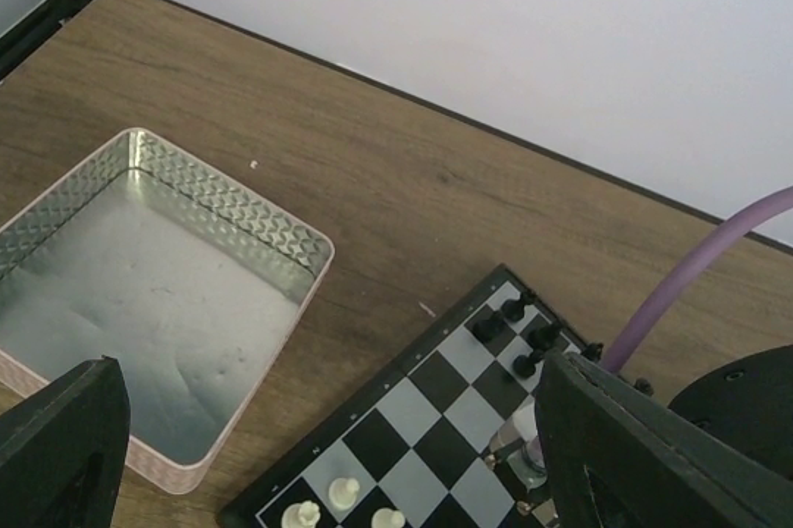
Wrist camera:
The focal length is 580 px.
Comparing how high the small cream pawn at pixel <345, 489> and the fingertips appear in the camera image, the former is lower.
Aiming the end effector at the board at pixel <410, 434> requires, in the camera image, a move down.
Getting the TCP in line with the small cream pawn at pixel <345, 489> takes 0.8 cm right and 20.7 cm down.
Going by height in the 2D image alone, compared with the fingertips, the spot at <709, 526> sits lower.
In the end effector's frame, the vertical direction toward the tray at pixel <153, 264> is down.
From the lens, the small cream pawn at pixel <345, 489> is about 30.7 cm away.
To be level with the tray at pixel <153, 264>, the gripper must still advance 26.2 cm.
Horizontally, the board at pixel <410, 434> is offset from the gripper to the right.
